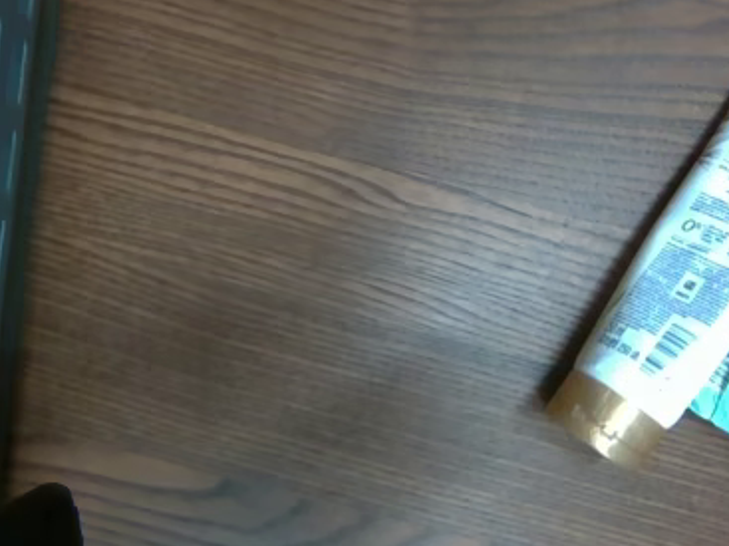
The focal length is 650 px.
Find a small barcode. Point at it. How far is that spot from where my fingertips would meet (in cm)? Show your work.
Where the fingertips would meet: pixel (401, 522), depth ≈ 9.5 cm
Small barcode: pixel (676, 338), depth ≈ 27.2 cm
Forward = object depth − fingertip depth = 27.2 − 9.5 = 17.7 cm
Right of the fingertips ≈ 11.4 cm
Down from the fingertips ≈ -1.5 cm
Total distance = √(forward² + right² + down²) = √(17.7² + 11.4² + (-1.5)²) = 21.1 cm
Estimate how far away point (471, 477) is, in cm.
31.3
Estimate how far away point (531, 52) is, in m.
0.32
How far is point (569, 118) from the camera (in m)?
0.32
